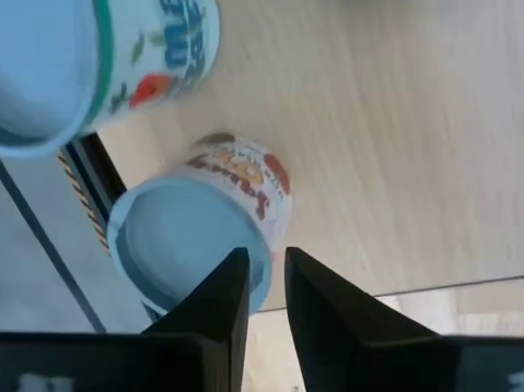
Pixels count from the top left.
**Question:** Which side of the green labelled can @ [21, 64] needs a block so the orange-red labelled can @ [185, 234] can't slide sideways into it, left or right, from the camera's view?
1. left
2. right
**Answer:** 2

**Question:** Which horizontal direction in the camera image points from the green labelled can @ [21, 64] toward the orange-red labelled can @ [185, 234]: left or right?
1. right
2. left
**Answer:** 1

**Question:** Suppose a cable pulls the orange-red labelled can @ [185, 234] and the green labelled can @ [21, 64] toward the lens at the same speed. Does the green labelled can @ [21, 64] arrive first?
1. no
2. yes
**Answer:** 2

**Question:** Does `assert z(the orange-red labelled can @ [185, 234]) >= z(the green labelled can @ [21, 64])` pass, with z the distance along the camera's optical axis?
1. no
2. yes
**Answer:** 2

